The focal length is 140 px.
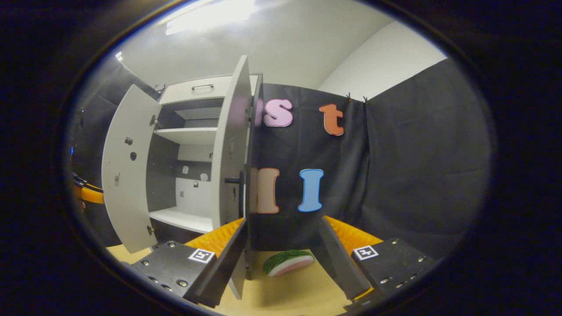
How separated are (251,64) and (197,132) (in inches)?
81.55

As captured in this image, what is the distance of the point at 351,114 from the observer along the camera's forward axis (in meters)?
1.030

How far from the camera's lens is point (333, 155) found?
0.972m

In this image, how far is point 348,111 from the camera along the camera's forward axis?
40.92 inches

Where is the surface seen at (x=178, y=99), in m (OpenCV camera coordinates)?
(-0.505, -0.341, 0.487)

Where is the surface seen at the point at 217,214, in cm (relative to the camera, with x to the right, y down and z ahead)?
(-11.2, 10.4, 21.1)

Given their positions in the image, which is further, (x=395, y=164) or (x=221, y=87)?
(x=395, y=164)

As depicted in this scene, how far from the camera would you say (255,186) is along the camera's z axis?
74.6 cm

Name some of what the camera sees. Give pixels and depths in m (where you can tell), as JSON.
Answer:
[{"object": "watermelon slice", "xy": [287, 262], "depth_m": 0.533}, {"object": "tabletop", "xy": [298, 289]}]

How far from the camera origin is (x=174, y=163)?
707 millimetres

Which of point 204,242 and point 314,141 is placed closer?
point 204,242

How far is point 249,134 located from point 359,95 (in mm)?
1363

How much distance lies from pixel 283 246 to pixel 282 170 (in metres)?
0.636

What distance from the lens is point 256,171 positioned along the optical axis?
0.744 m

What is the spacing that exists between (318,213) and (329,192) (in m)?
0.179

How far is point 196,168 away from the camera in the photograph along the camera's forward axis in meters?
0.763

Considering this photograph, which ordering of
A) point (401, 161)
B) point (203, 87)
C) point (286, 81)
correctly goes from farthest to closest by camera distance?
point (286, 81), point (401, 161), point (203, 87)

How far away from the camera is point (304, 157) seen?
3.074 ft
